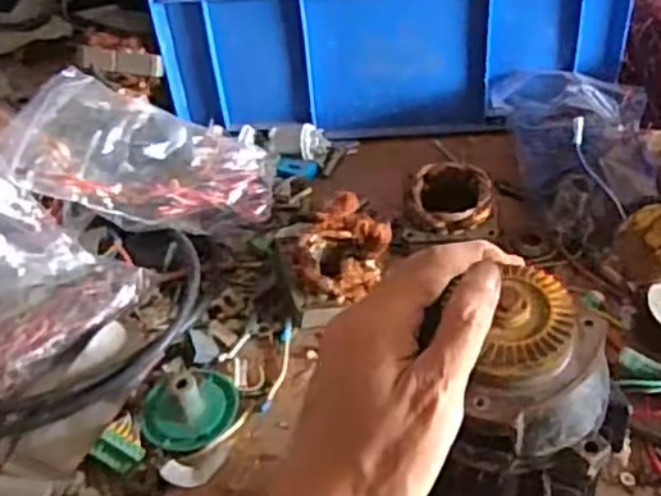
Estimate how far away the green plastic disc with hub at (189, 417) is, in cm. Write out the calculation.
Opposite edges: (139, 411), (240, 411)
Physical span ≈ 7.2 cm
Span in pixels = 240 - 139 = 101 px
Focal length ≈ 780 px
Distance = focal length · physical span / span in pixels = 780 · 7.2 / 101 = 55.6 cm
